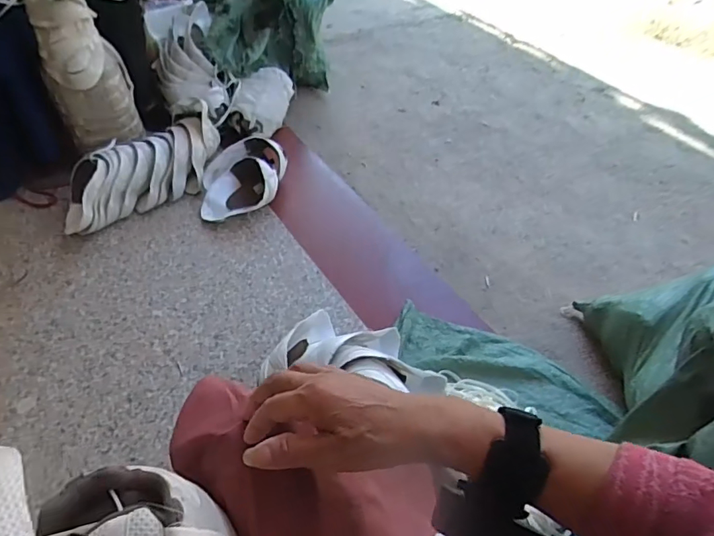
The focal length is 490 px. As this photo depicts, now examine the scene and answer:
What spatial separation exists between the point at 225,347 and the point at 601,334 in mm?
777

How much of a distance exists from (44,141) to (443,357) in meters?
1.176

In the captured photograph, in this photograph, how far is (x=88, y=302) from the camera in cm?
105.8

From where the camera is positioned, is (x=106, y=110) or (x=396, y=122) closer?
(x=106, y=110)

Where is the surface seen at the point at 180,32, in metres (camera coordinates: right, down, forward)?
(-0.542, -0.723, 1.490)

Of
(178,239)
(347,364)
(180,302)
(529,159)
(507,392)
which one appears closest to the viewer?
(347,364)

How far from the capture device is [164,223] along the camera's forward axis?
48.29 inches

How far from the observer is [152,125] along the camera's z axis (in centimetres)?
148.7

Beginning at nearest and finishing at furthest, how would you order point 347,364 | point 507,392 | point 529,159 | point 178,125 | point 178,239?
point 347,364 < point 507,392 < point 178,239 < point 178,125 < point 529,159

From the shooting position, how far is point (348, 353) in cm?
82.3

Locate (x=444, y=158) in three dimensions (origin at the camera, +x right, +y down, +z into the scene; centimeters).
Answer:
(28.2, -35.4, 160.4)

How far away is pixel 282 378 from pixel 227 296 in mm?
729

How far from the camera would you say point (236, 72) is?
5.036 feet

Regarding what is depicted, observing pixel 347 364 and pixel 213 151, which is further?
pixel 213 151

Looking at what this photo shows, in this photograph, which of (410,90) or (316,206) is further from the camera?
(410,90)

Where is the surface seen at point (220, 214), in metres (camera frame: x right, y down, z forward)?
(-0.350, -0.138, 1.244)

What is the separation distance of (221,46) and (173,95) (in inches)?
10.10

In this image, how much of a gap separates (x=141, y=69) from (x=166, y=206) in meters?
0.495

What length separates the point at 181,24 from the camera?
59.12 inches

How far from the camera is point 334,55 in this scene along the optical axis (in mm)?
2035

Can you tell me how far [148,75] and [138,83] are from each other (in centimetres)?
6.5

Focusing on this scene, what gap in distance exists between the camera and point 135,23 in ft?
4.338

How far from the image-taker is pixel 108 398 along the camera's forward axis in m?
0.906
